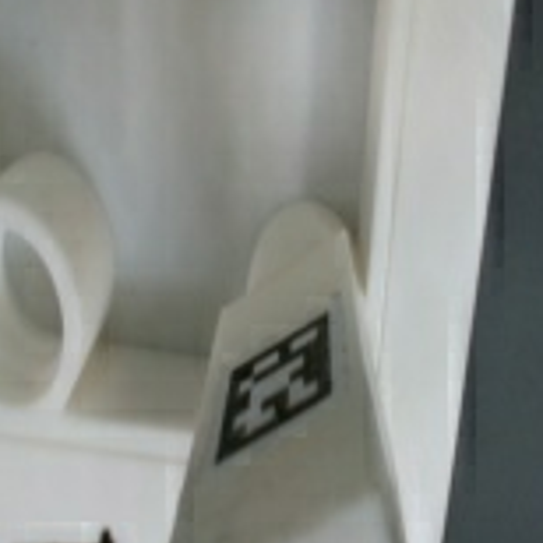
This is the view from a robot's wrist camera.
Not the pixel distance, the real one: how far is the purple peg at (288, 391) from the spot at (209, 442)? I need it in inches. I don't see any purple peg in this image.
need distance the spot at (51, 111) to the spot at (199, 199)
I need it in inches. Approx. 1.5 in.
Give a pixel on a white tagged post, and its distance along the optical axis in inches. (273, 431), 3.5 in
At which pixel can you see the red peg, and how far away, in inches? I can't answer that: there isn't a red peg in the photo.
